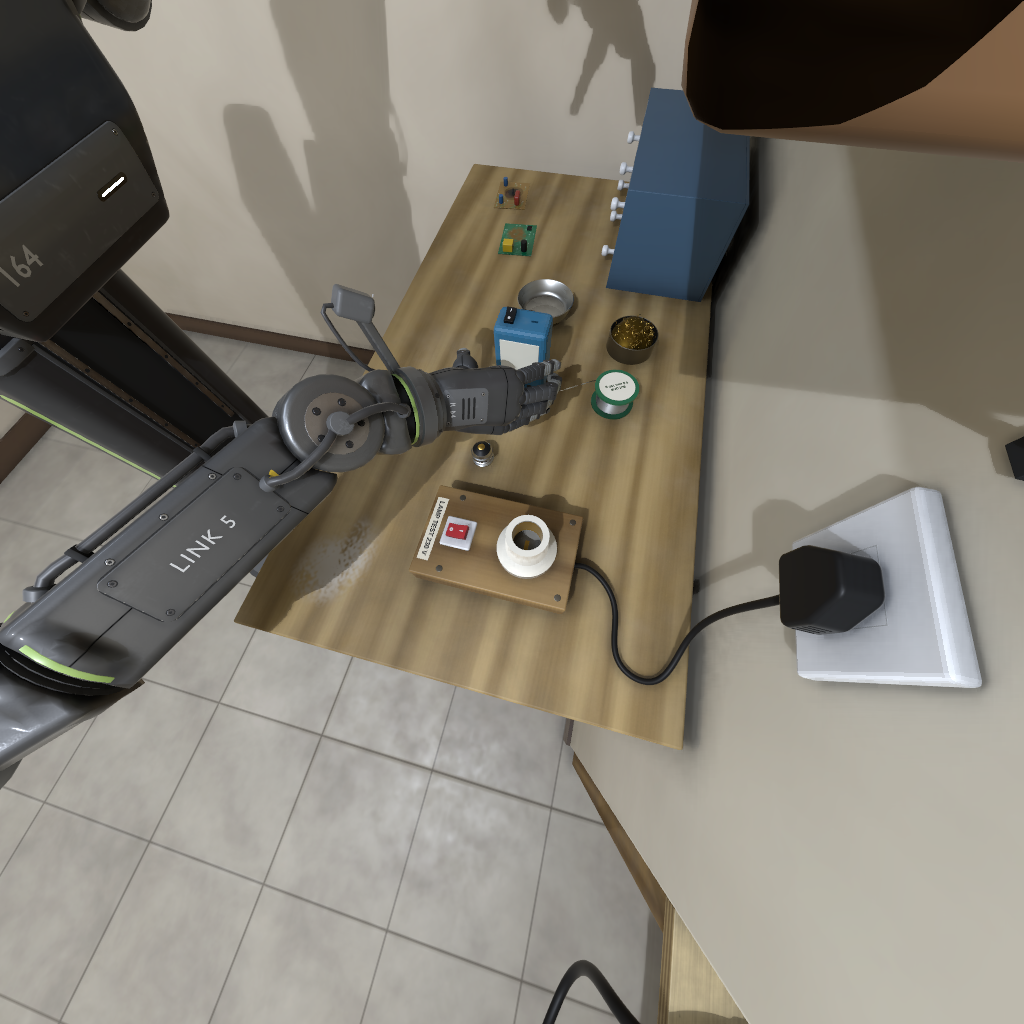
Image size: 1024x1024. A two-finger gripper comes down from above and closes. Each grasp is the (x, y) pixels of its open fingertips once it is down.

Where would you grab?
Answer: [[464, 459], [501, 455]]

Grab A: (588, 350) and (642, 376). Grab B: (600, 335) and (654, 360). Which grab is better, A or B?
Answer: B

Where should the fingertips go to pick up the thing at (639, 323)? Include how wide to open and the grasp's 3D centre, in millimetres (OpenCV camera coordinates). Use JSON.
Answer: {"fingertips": [[600, 336], [660, 351]], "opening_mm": 85, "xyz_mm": [162, -232, 504]}

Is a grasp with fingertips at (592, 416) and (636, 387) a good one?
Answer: Yes

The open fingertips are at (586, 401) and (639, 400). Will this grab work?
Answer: Yes

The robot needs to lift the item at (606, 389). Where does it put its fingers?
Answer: [[584, 391], [640, 407]]

